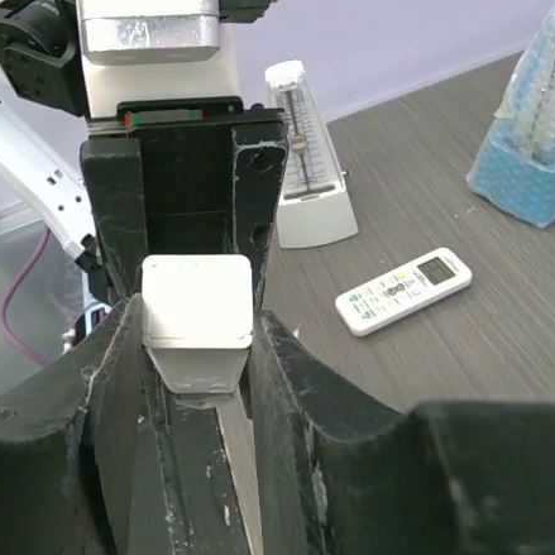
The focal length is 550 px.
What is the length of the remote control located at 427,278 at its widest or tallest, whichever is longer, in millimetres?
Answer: Tip to tip, the remote control located at 427,278 measures about 130 millimetres.
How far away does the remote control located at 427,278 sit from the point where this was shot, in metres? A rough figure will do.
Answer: In camera coordinates, the remote control located at 427,278 has a depth of 0.54 metres.
